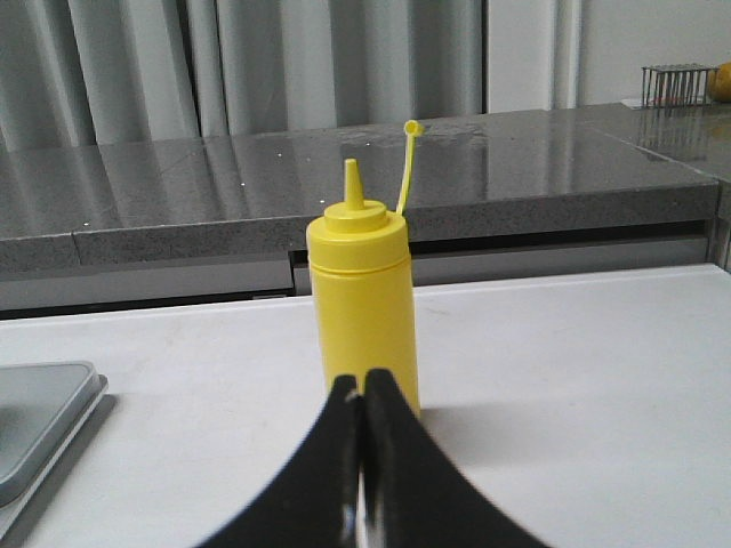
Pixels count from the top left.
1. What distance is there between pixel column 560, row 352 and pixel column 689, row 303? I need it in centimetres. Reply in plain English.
It comes to 16.0 cm.
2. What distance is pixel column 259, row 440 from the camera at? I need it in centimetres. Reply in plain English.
Depth: 41.4 cm.
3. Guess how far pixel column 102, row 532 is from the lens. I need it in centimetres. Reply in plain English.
Around 34.4 cm.
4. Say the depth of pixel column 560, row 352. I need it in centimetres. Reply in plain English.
I'd estimate 48.4 cm.
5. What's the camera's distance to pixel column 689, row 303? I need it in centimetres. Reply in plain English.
Depth: 54.4 cm.
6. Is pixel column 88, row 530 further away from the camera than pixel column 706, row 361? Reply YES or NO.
NO
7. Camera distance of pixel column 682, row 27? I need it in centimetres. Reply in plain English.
Roughly 109.7 cm from the viewpoint.
